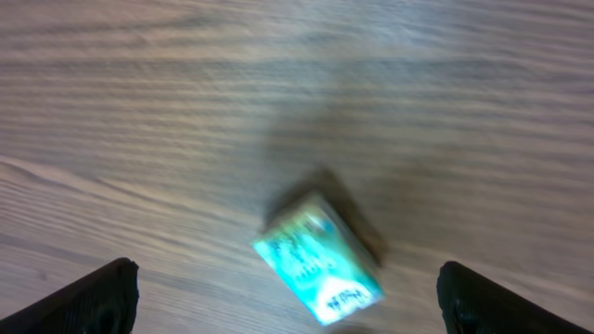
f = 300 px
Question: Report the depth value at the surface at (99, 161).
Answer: Maybe 0.215 m.

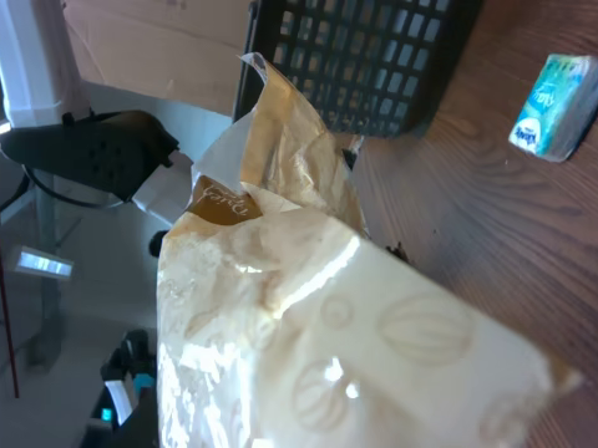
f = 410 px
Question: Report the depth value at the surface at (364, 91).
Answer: Maybe 0.556 m.

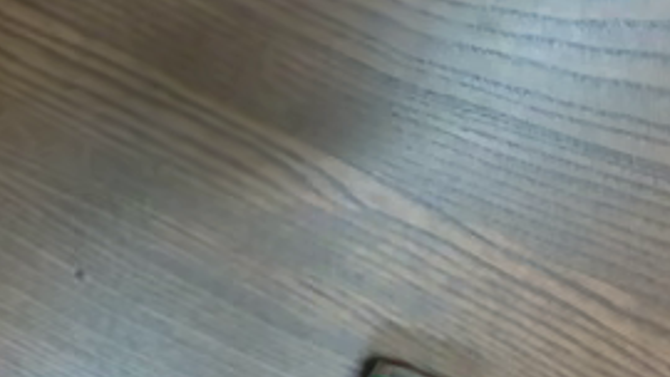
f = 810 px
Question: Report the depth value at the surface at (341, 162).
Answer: Maybe 0.340 m.

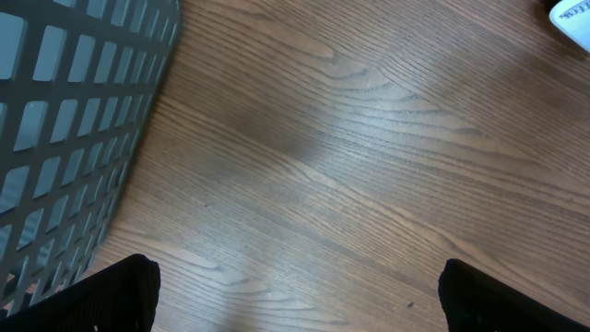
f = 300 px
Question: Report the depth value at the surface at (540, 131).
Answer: Maybe 0.331 m.

